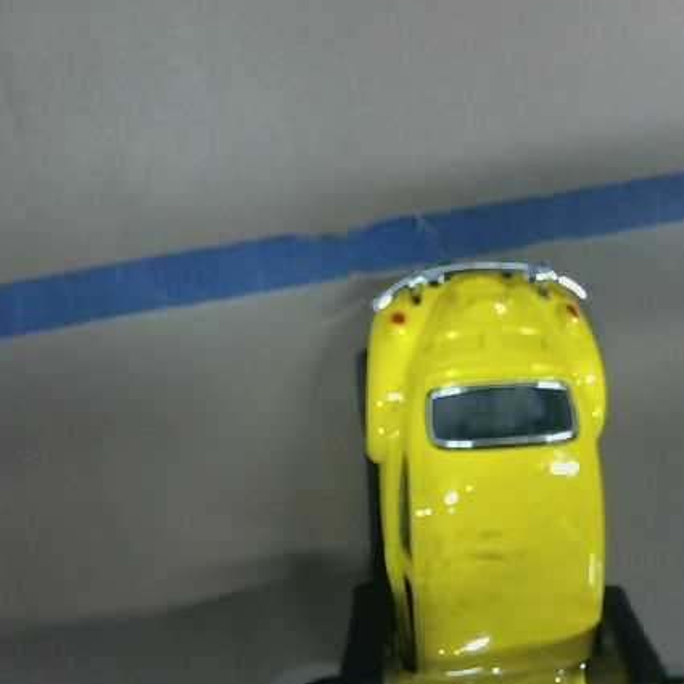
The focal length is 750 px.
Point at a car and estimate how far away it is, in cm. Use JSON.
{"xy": [486, 391], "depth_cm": 13.3}
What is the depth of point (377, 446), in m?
0.139
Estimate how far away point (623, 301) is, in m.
0.162
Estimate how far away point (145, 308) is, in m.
0.147
